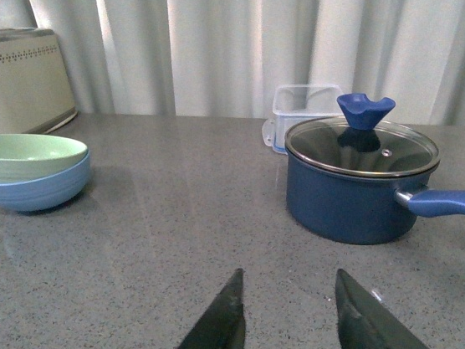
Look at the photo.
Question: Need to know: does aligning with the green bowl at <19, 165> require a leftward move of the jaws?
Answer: yes

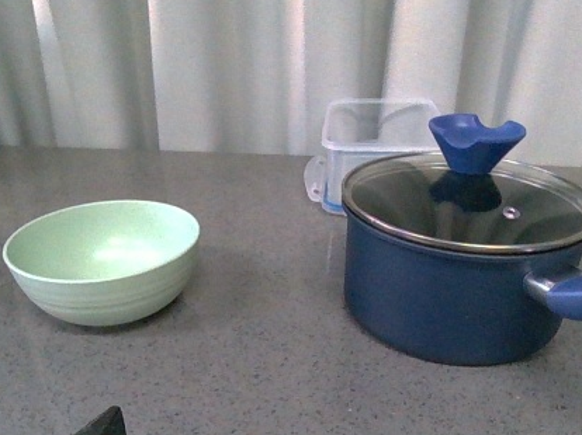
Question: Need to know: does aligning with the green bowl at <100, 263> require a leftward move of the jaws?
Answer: yes

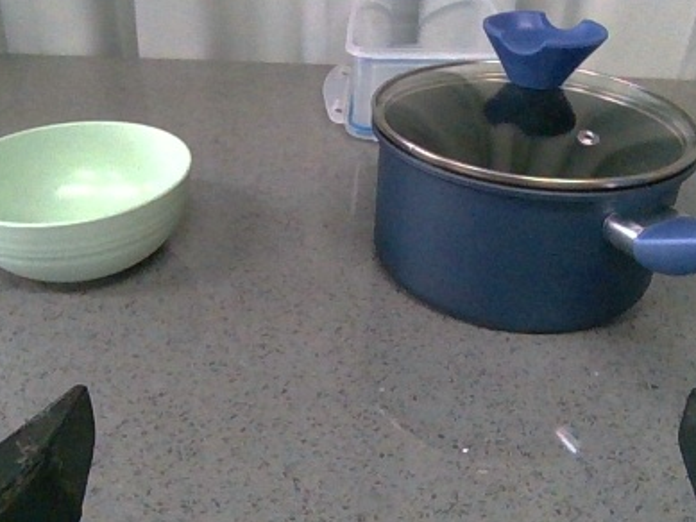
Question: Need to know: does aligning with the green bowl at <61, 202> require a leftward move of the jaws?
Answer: yes

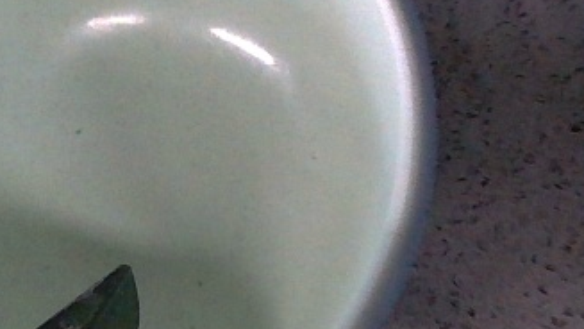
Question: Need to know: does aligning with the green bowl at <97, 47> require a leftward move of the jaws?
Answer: yes

